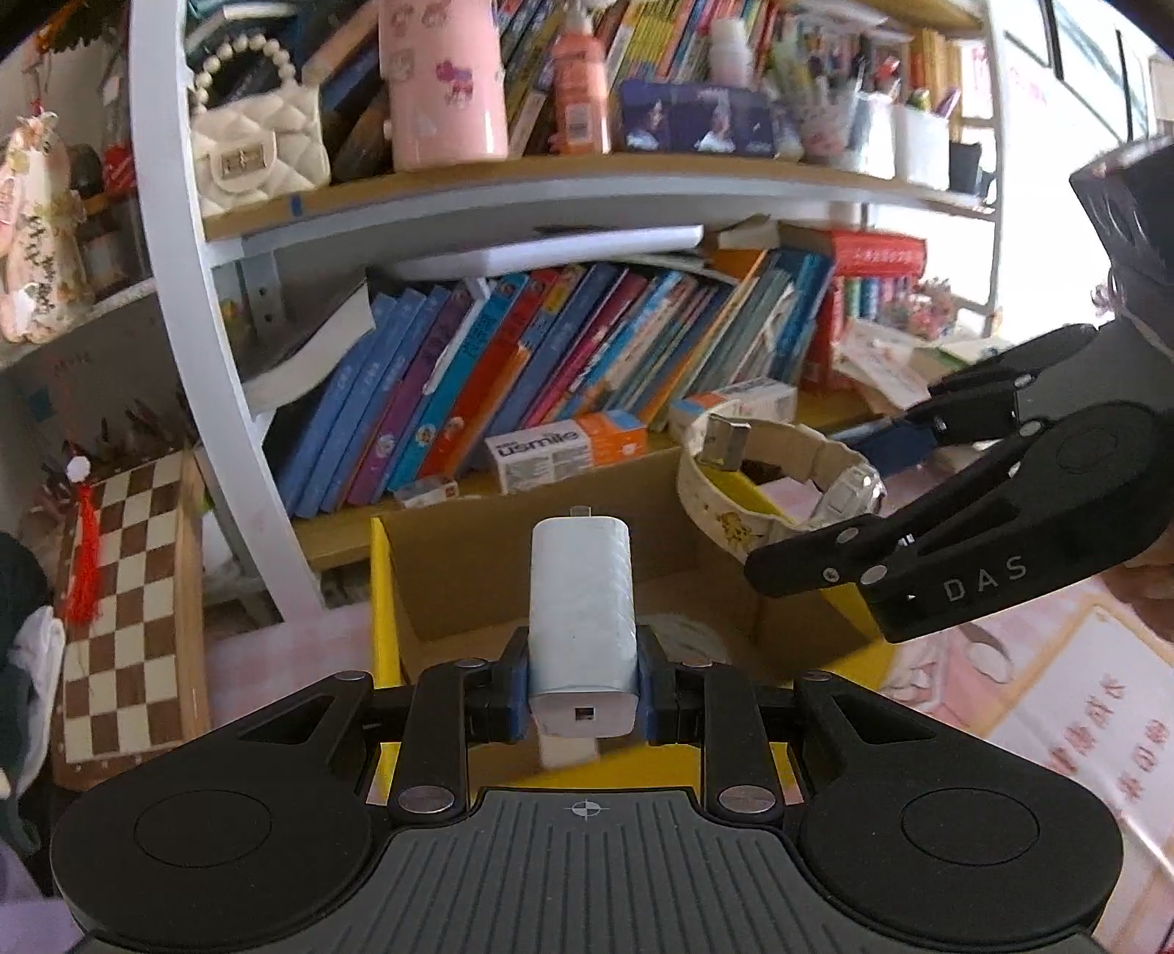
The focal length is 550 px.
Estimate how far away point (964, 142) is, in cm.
46.7
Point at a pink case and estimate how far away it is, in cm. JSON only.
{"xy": [438, 48], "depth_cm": 26.2}
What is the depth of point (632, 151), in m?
0.389
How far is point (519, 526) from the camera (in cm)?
37.6
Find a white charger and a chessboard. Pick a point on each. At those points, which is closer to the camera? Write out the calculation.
White charger: pixel (585, 693), depth ≈ 11.4 cm
Chessboard: pixel (132, 637), depth ≈ 28.6 cm
Depths: 11.4 < 28.6
Closer to the camera: white charger
